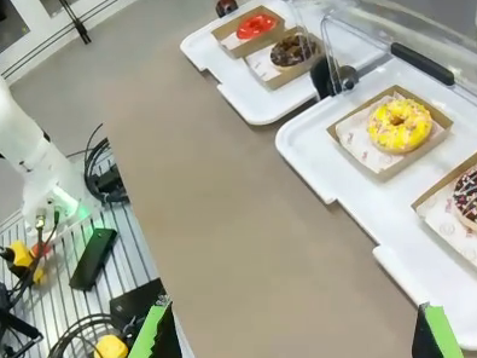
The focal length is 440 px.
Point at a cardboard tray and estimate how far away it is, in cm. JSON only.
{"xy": [403, 161], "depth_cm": 59.1}
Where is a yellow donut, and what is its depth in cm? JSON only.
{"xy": [400, 123], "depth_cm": 63.9}
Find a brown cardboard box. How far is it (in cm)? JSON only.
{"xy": [259, 61], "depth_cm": 87.2}
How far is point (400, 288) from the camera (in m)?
0.495
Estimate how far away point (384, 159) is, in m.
0.621
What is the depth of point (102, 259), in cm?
88.4
